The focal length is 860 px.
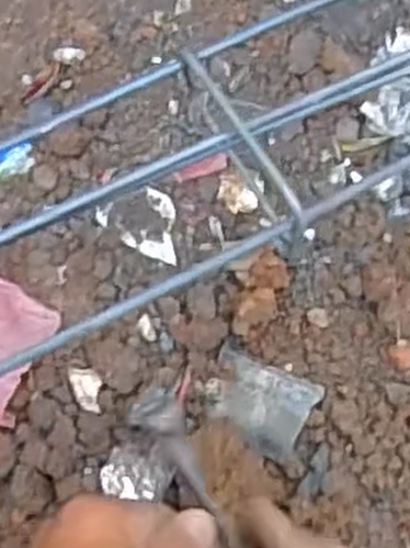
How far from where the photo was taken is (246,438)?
626mm

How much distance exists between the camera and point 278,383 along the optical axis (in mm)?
636

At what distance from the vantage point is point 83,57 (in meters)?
0.705

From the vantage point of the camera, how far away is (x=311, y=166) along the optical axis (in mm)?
702

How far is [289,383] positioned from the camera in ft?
2.080

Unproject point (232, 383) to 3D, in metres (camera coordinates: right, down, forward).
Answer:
(0.021, 0.079, 0.647)

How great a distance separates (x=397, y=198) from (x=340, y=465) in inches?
8.30

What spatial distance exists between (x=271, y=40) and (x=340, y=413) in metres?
0.315

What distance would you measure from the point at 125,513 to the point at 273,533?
0.083 metres

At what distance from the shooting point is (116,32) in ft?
2.339

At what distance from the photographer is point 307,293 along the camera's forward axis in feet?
2.167

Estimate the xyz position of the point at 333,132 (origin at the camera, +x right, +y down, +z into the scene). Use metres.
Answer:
(0.107, -0.118, 0.711)

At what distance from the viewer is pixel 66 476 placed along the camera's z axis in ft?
2.002

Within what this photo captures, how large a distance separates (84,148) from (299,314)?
21.7 centimetres

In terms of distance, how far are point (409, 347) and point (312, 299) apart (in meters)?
0.078

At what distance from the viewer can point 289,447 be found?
62.2 cm

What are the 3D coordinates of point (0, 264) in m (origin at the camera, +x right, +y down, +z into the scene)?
(-0.158, -0.009, 0.669)
